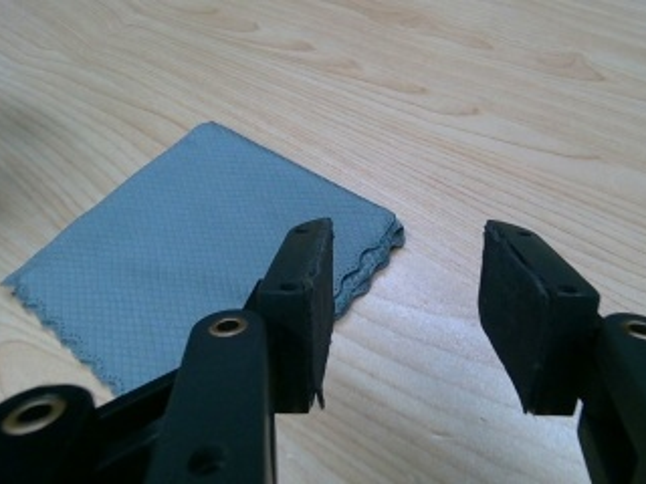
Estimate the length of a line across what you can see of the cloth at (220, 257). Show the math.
Actual span ~ 12.1 cm
Edge pixels: (86, 362), (322, 178)
Span in pixels = sqrt((322 - 86)**2 + (362 - 178)**2) = 299 px
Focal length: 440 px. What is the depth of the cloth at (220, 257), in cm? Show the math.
Distance = focal length * actual span / span in pixels = 440 * 12.1 / 299 = 17.8 cm
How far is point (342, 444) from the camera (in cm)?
14.6
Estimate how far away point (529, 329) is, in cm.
7.8
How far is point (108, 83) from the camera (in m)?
0.272
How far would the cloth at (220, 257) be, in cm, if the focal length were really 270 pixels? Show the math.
Distance = focal length * actual span / span in pixels = 270 * 12.1 / 299 = 10.9 cm
